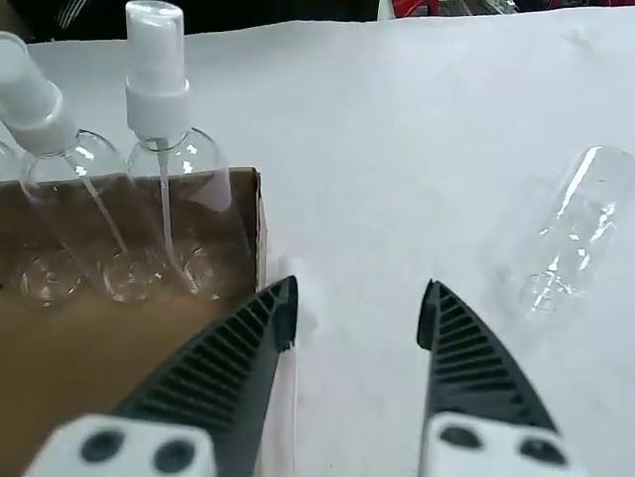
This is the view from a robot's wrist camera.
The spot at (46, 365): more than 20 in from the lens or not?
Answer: No.
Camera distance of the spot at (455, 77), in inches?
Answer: Approximately 16.0 in.
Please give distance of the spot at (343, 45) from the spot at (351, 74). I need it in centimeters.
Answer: About 5.0 cm apart.
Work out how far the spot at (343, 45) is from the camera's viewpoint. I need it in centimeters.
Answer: The depth is 44.1 cm.
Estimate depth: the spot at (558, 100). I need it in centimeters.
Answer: Looks like 37.9 cm.
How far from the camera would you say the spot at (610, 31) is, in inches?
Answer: Approximately 17.8 in.
